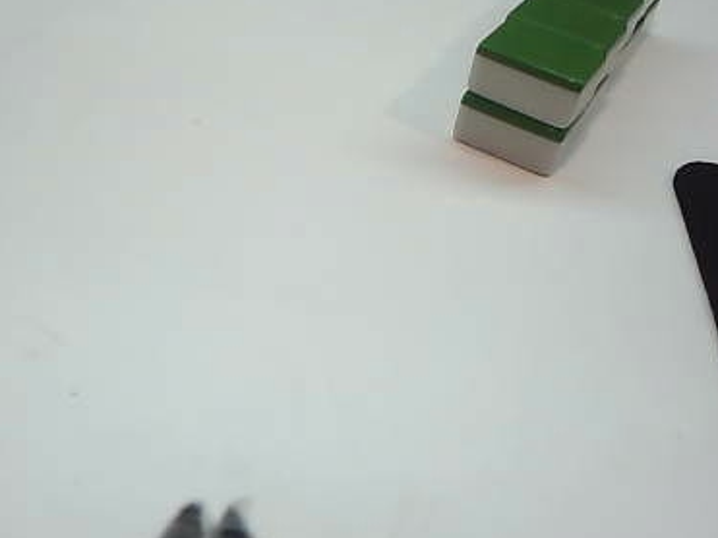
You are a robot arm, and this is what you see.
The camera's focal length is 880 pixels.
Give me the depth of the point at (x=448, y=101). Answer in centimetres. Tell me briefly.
Approximately 39.4 cm.
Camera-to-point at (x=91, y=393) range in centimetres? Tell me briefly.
24.7 cm, roughly.
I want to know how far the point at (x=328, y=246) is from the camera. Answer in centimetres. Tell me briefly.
30.9 cm or so.
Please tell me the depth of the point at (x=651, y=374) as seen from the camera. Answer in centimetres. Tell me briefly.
Roughly 29.0 cm.
